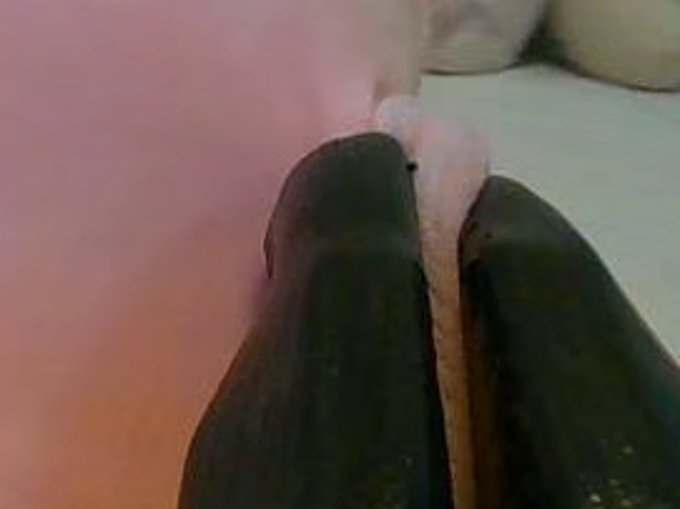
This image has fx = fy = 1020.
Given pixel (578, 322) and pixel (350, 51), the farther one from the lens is pixel (350, 51).
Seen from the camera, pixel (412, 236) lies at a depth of seventy-nine millimetres.
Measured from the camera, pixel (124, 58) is one hundred eighteen millimetres away.
